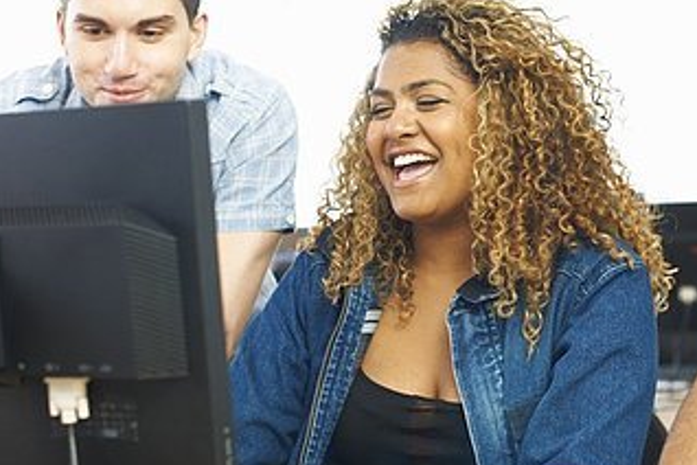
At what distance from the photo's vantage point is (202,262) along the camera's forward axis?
1333 millimetres

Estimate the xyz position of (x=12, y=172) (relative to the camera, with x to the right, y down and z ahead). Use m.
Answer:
(-0.27, -0.05, 1.41)

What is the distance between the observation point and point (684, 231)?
4.22 m

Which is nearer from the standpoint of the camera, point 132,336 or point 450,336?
point 132,336

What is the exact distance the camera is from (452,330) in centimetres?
212

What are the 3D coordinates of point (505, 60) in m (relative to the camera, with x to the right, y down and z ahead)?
(0.21, -0.23, 2.27)

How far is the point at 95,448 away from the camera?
57.1 inches

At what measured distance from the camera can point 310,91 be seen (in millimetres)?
5533

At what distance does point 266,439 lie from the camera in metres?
2.21

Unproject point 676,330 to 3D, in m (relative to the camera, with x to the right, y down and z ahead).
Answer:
(0.84, 0.25, 4.35)

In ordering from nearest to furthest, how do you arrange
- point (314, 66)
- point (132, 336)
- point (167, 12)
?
point (132, 336), point (167, 12), point (314, 66)

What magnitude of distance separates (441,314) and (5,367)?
891mm

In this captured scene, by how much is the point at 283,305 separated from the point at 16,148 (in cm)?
91

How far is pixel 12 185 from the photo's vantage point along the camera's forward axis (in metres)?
1.41

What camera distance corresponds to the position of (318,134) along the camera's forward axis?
5.58 meters

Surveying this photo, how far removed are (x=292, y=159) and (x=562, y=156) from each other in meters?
0.63

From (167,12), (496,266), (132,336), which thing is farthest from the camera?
(167,12)

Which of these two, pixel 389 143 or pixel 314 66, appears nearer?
pixel 389 143

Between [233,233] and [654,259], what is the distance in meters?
0.71

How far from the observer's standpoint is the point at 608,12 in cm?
693

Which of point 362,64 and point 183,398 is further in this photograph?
point 362,64

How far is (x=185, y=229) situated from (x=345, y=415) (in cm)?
87

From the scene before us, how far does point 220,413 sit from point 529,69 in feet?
3.41
